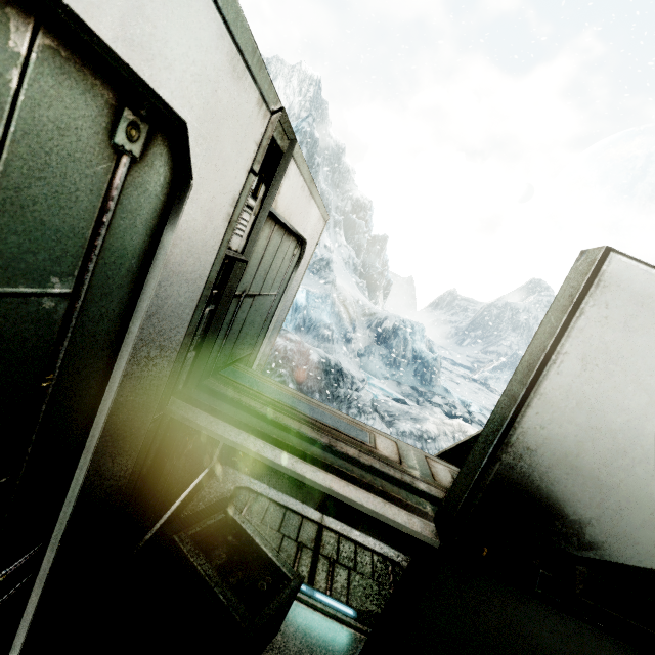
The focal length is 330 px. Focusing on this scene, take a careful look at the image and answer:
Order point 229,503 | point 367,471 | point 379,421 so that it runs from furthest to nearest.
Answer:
point 379,421
point 229,503
point 367,471

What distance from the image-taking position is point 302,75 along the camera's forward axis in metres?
41.0

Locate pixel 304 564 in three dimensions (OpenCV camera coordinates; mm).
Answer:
(-188, 1932, 2670)

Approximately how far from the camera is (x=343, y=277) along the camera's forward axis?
3581 cm

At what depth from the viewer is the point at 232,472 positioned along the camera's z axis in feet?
11.0

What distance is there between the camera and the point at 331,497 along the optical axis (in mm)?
3309

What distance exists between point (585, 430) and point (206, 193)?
1609mm

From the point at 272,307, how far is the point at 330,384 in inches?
445

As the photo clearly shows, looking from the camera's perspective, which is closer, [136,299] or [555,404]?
[136,299]

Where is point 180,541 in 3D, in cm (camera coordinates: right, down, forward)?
(-85, 124, 190)

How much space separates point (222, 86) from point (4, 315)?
751 mm

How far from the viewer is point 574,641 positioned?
4.41 ft

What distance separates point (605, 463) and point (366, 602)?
2.25 m

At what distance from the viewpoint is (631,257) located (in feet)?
3.87

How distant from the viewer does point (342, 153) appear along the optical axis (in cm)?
4778

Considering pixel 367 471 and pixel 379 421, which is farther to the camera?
pixel 379 421

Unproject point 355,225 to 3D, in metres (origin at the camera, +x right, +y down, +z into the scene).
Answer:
(3.81, -13.80, 44.38)

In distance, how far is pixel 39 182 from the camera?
1.90 feet

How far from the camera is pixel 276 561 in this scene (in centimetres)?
205

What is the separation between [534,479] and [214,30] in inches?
69.7

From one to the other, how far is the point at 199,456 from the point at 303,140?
113ft

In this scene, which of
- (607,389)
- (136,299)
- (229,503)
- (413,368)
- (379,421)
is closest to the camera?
(136,299)

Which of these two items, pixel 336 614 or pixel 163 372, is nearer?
pixel 163 372
